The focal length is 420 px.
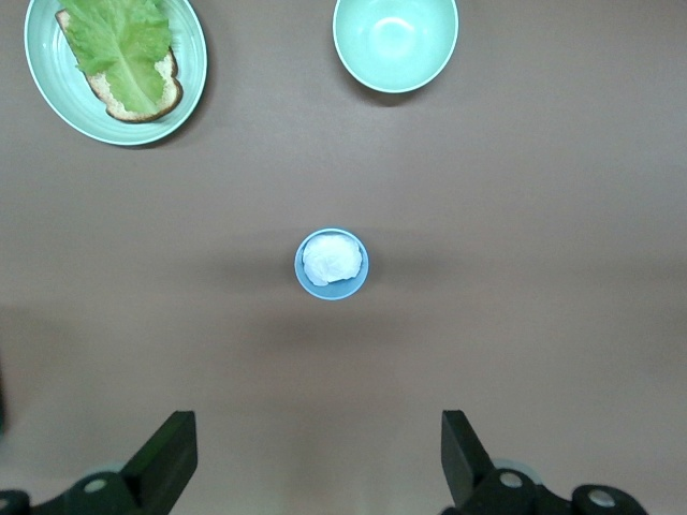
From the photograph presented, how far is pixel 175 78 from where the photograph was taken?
49.4cm

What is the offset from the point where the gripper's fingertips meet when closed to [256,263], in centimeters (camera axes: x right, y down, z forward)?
(-11.0, -6.1, 38.9)

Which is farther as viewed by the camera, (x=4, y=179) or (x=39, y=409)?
(x=39, y=409)

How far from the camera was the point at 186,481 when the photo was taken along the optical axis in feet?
0.457

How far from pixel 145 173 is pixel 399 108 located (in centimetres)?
33.0

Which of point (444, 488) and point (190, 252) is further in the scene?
point (444, 488)

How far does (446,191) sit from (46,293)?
0.549m

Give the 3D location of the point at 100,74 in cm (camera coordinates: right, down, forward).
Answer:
(-28.7, -21.9, 48.0)

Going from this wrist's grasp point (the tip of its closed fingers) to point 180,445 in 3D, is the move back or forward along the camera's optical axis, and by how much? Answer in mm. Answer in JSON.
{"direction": "back", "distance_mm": 27}

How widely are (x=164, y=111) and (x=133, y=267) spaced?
0.207 meters

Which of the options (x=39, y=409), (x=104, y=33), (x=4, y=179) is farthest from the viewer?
(x=39, y=409)

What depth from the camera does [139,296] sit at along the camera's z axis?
55.9 cm

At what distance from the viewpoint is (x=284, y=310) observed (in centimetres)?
56.9

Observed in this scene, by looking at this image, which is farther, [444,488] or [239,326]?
[444,488]

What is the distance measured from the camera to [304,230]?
546 millimetres

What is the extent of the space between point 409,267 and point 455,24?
0.292 meters

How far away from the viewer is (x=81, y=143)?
514mm

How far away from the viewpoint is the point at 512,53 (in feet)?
1.656

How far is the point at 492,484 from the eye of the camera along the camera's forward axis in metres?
0.103

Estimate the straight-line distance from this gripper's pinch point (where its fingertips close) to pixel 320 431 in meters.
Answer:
0.487

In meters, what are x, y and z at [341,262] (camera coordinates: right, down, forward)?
(-0.006, 0.000, 0.500)

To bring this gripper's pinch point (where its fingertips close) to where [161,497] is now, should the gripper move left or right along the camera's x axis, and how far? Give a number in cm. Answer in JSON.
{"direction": "left", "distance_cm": 4.5}

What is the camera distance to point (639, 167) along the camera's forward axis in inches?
21.26

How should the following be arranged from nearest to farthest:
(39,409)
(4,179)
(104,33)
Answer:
(104,33), (4,179), (39,409)

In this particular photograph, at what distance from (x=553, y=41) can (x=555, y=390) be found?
473 mm

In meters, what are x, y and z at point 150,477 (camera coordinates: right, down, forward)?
(-0.055, 0.061, 0.116)

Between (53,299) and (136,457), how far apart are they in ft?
1.816
